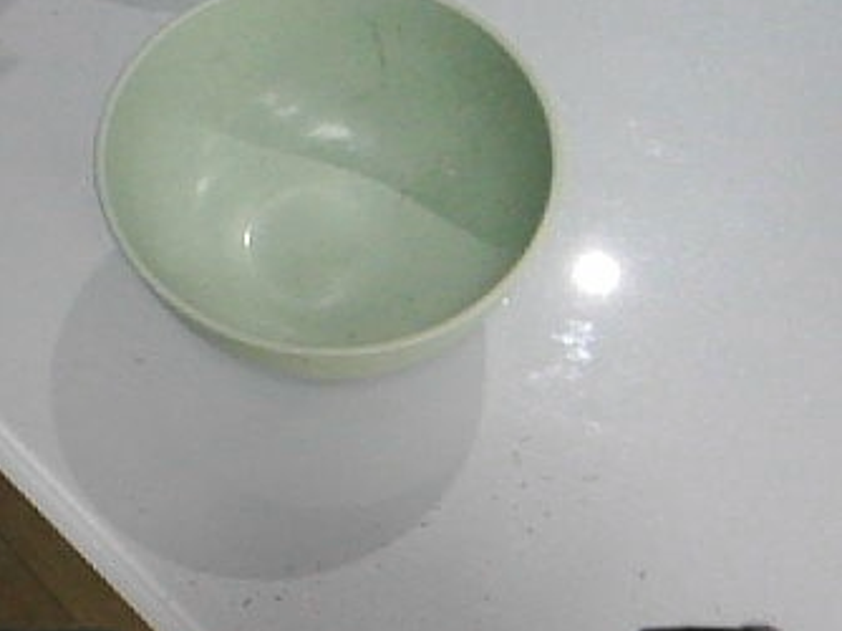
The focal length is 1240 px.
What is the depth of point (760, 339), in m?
0.402
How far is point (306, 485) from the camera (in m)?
0.376
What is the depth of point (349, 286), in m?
0.390
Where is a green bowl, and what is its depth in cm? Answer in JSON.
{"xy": [323, 147], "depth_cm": 41.1}
